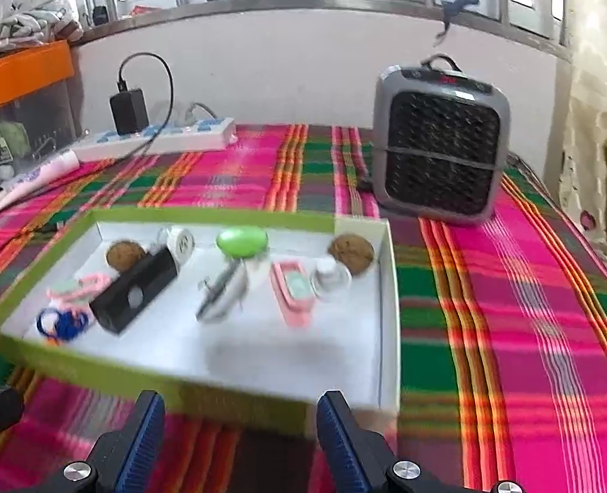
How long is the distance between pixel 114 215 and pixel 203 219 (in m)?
0.08

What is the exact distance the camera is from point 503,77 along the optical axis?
53.3 cm

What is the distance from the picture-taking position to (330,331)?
21.2cm

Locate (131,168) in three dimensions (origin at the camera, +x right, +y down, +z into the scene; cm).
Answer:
(-21.9, -10.9, 43.8)

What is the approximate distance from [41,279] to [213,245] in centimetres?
13.5

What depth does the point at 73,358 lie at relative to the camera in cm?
14.8

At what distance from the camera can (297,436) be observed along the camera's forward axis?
0.15 metres

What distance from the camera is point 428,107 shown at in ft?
0.88

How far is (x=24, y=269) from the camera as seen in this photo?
26.4 centimetres

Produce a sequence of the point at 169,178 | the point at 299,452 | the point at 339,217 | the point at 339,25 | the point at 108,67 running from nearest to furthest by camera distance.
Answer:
the point at 299,452 < the point at 339,217 < the point at 169,178 < the point at 339,25 < the point at 108,67

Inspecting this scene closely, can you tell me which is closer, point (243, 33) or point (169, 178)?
point (169, 178)

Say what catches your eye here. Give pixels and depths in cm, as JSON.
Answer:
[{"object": "white power strip", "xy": [162, 137], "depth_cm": 46.7}, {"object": "grey heater", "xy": [442, 146], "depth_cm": 28.0}]

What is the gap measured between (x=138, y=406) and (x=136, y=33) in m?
0.68

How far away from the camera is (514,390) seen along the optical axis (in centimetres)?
17.9

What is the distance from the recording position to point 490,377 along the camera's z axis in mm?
187

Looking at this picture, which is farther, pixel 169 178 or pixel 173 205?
pixel 169 178

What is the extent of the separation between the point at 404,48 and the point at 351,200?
374 mm

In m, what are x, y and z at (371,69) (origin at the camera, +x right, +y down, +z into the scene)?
(0.124, -0.301, 0.566)
